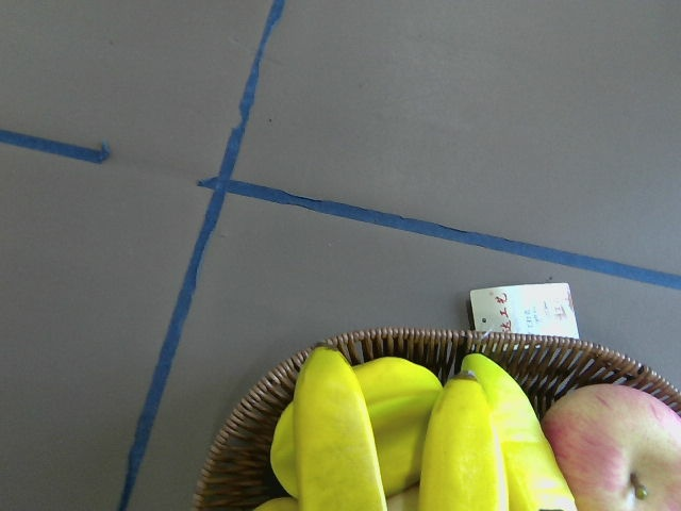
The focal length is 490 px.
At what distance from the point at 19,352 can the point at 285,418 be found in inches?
7.72

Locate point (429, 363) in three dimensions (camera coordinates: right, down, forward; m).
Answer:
(0.053, 0.066, 0.298)

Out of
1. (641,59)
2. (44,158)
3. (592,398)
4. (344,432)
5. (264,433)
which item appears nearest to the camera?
(344,432)

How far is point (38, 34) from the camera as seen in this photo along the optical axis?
1.266 feet

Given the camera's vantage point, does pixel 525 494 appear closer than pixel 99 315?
Yes

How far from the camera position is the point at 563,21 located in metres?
0.395

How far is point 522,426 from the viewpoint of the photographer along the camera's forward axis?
0.251m

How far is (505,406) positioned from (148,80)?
0.338 metres

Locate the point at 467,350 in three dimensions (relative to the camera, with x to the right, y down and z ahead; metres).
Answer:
(0.075, 0.058, 0.293)

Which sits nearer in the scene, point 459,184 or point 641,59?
point 459,184

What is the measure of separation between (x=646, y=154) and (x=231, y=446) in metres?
0.356

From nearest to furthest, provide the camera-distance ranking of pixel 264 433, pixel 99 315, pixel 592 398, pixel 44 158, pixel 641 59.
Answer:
pixel 592 398 → pixel 264 433 → pixel 99 315 → pixel 44 158 → pixel 641 59

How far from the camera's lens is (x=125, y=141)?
36.5cm

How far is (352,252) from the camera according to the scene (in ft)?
1.141

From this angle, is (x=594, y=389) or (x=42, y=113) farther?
(x=42, y=113)

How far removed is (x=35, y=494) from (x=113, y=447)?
0.055 metres

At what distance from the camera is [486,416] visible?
9.20 inches

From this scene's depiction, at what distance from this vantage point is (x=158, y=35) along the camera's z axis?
38.7 centimetres

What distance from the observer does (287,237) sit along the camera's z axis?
0.350 metres

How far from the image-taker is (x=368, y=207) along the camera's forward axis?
356 mm

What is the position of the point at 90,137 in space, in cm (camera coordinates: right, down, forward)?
(-18.7, -8.6, 36.6)

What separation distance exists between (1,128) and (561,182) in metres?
0.418

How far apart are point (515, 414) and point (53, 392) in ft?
0.947
